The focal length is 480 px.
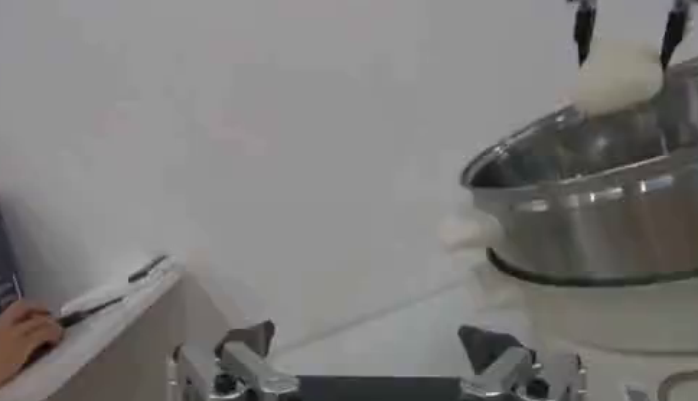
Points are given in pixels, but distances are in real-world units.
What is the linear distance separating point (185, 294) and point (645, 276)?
0.713 meters

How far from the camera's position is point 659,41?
0.636 m

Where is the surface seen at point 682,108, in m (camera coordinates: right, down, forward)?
(0.317, -0.087, 0.454)

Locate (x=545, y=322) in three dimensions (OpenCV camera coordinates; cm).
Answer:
(15.5, 9.6, 37.3)

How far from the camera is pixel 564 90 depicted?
2.204 ft

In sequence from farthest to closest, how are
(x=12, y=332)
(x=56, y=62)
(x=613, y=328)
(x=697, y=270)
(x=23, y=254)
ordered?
(x=23, y=254) > (x=56, y=62) > (x=12, y=332) > (x=613, y=328) > (x=697, y=270)

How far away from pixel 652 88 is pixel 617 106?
2.8 centimetres

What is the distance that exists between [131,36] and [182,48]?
0.080 meters

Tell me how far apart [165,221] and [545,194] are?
25.72 inches

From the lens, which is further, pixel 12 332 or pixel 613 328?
pixel 12 332

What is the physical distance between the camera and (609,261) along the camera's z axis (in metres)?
0.287

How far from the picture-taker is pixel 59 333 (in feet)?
1.989

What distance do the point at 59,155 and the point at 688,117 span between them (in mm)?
862

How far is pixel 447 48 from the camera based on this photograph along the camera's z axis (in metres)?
0.677

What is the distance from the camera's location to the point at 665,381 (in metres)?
0.310

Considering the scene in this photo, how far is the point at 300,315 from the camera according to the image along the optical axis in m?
0.804

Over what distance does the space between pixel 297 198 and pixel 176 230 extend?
216 millimetres

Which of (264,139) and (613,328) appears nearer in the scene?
(613,328)

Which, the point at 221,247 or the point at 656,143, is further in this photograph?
the point at 221,247

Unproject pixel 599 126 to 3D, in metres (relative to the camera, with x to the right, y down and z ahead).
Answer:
(0.261, -0.077, 0.499)

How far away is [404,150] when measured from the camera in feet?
2.365

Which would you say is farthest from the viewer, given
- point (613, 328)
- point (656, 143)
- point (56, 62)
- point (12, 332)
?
point (56, 62)

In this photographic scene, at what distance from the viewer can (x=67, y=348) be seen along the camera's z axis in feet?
1.840
